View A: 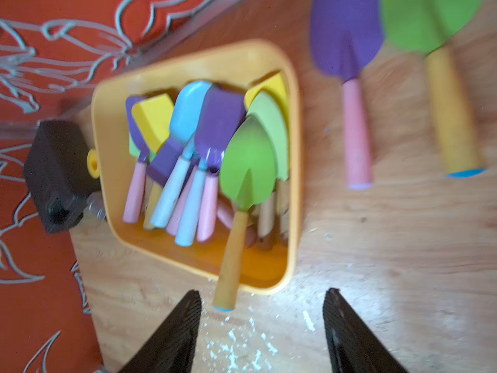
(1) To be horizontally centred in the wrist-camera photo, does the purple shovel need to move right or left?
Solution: left
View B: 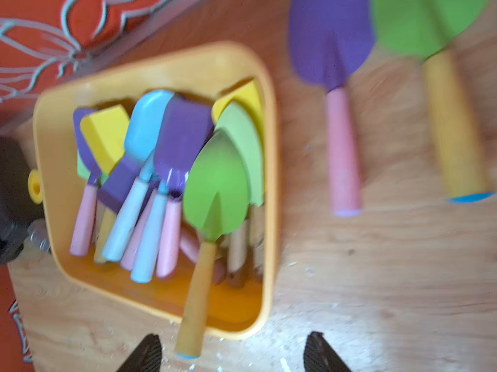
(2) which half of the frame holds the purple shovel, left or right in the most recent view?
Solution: right
